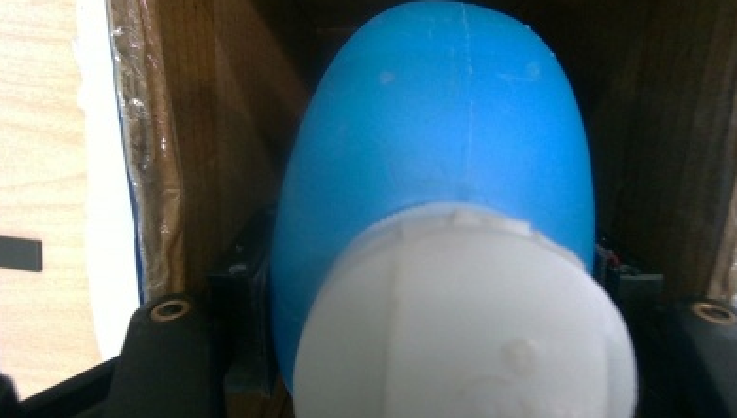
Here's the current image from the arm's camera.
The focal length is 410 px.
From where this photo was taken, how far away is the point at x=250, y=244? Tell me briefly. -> That's 8.4cm.
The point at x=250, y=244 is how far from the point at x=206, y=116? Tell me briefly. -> approx 2.7cm
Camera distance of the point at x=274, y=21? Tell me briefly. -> It's roughly 11.4cm from the lens.
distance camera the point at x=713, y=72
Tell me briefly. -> The camera is 6.8cm from the point at x=713, y=72.
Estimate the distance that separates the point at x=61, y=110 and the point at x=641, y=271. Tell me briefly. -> Looks like 30.2cm.
